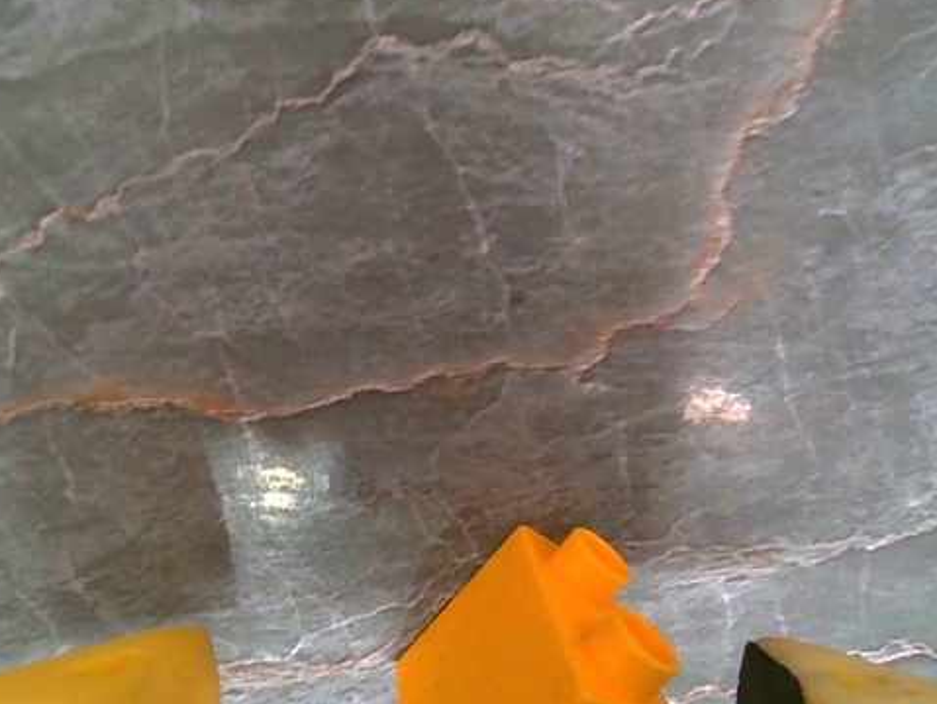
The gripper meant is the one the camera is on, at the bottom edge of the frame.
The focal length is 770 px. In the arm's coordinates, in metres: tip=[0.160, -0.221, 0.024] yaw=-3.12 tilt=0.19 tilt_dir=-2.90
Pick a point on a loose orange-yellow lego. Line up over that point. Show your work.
Loose orange-yellow lego: at (536, 679)
Going straight down, the gripper lands at: (470, 681)
Offset right in the picture ≈ 0.005 m
Offset up in the picture ≈ 0.009 m
Picture right, in the arm's axes = (cos(yaw), sin(yaw)) = (cos(-3.12), sin(-3.12)) = (-1.000, -0.022)
Picture up, in the arm's axes = (-sin(yaw), cos(yaw)) = (0.022, -1.000)
Move = offset right × picture right + offset up × picture up = 0.005 × (-1.000, -0.022) + 0.009 × (0.022, -1.000) = (-0.005, -0.009) m
Target = tip + move = (0.160, -0.221) + (-0.005, -0.009) = (0.155, -0.230) m
Length of the move = √((-0.005)² + (-0.009)²) = 0.010 m
Lined up before moving (within 0.02 m)? 0.010 < 0.02, so yes
